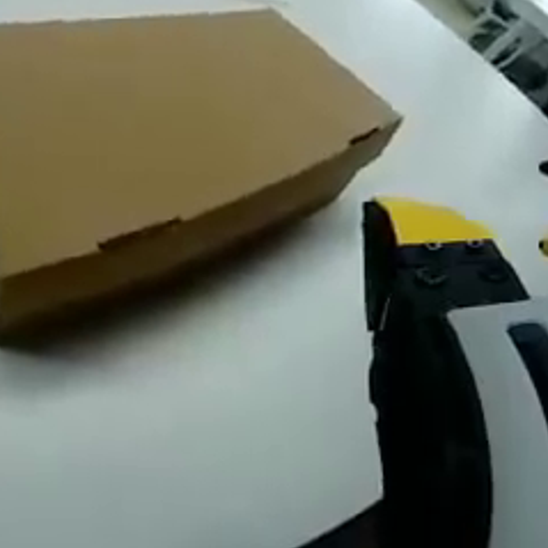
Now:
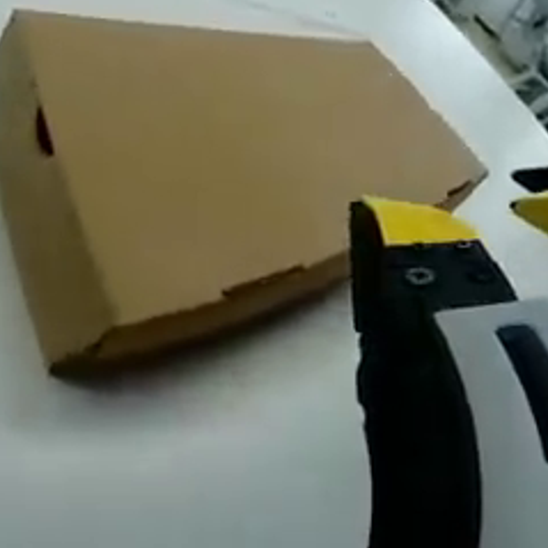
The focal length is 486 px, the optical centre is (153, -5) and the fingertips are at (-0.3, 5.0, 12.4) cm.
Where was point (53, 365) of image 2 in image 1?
out of view
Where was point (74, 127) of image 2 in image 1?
out of view
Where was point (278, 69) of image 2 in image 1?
[171, 47]
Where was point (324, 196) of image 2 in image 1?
[222, 155]
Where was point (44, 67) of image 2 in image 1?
out of view
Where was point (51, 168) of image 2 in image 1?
out of view
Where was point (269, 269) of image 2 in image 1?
[147, 223]
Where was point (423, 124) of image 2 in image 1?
[328, 79]
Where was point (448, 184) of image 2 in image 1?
[353, 133]
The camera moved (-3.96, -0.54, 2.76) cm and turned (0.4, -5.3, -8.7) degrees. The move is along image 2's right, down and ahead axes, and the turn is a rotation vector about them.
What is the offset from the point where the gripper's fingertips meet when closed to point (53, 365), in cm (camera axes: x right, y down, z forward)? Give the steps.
Same point in image 1: out of view, so can't triangulate
Depth by eye ~ 15.9 cm
Right of the camera ~ -4.2 cm
Down from the camera ~ 15.7 cm
From the fingertips = (right, down, depth) - fingertips = (-4.2, 15.7, 15.9) - (-0.3, 5.0, 12.4) = (-3.9, 10.7, 3.5) cm
If I closed now, would that point be between the fingertips? no
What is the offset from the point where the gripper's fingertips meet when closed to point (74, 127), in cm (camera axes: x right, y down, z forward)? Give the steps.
Same point in image 1: out of view, so can't triangulate
Depth by eye ~ 18.2 cm
Right of the camera ~ -3.1 cm
Down from the camera ~ 5.1 cm
From the fingertips = (right, down, depth) - fingertips = (-3.1, 5.1, 18.2) - (-0.3, 5.0, 12.4) = (-2.8, 0.1, 5.8) cm
If I closed now, would that point be between the fingertips? no
